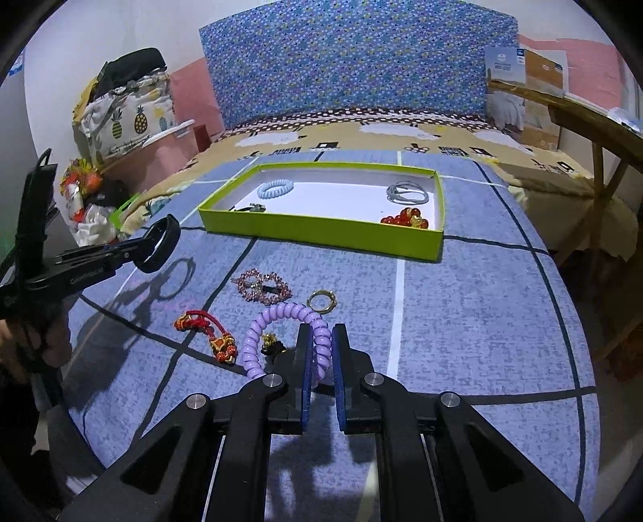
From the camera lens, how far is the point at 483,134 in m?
0.837

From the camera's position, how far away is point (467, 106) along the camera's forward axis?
1.032m

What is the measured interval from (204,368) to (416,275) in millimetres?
184

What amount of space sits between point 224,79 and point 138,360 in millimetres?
1669

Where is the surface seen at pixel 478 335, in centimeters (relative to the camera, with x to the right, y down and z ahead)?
(11.4, 4.7, 14.7)

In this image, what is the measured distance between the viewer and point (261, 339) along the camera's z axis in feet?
0.557

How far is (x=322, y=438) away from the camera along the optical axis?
4.55 inches

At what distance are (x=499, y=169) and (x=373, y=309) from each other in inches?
25.87

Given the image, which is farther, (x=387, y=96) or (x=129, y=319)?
(x=387, y=96)

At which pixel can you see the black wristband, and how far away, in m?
(160, 245), 0.198 m

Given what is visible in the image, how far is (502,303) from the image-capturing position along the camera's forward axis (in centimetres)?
16.1

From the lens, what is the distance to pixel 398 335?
0.528 ft

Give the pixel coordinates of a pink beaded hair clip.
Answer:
(263, 284)

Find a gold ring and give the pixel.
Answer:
(322, 300)

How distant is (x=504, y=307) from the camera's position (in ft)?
0.519

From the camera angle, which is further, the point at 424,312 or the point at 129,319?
the point at 129,319

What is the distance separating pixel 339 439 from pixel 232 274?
174 millimetres

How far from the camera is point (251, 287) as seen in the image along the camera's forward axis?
207 millimetres

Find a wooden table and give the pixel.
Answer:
[582, 117]

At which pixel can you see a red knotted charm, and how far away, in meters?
(208,333), 0.175 meters

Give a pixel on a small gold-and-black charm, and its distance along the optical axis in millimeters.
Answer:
[271, 343], 159 millimeters

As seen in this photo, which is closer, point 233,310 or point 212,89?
point 233,310

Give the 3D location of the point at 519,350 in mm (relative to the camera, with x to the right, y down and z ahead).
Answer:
(146, 59, 129)
